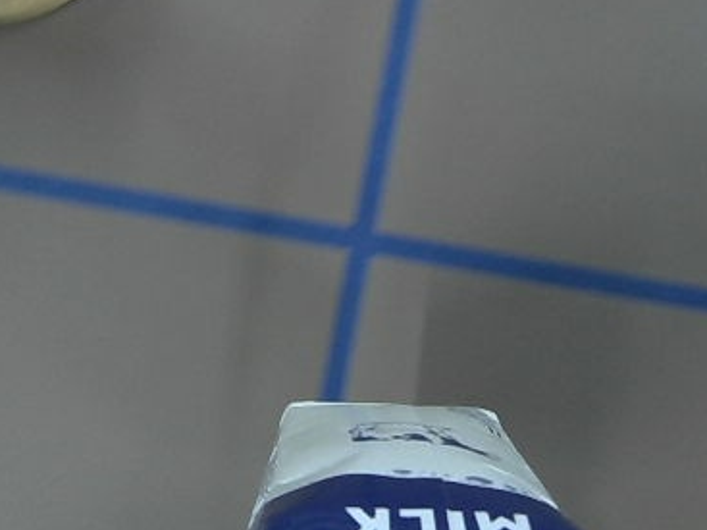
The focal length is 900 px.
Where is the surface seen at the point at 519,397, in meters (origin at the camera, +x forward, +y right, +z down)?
(0.383, 0.071, 0.057)

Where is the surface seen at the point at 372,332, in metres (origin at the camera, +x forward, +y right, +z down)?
(0.382, 0.008, 0.029)

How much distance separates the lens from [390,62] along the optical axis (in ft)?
1.26

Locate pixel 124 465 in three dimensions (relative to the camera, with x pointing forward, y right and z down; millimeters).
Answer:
(380, -95, 83)

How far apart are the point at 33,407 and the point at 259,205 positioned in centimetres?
12.5

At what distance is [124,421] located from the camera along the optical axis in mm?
380

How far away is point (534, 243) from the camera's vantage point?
1.259ft

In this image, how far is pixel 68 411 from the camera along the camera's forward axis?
0.38m

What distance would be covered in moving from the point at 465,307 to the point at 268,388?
0.296ft

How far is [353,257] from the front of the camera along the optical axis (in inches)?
15.06

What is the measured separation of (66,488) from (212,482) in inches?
2.36

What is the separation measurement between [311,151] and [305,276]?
0.05m

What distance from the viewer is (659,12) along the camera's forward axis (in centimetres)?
38.5

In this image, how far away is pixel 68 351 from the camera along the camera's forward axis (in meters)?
0.38

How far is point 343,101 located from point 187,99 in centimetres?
6.6

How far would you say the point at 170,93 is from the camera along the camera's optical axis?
1.253ft

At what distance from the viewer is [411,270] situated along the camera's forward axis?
383 millimetres

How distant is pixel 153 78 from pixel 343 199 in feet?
0.31
